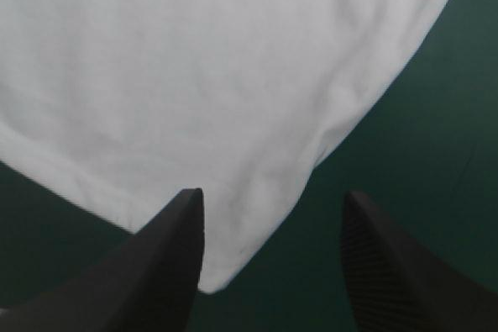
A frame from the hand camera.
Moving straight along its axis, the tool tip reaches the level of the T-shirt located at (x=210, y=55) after 0.12 m.
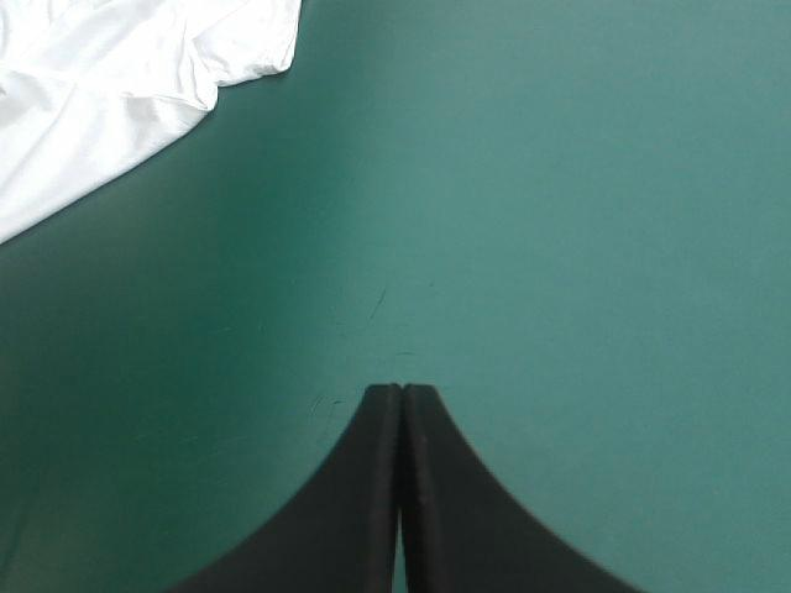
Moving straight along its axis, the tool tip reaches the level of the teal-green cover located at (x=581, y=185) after 0.37 m.
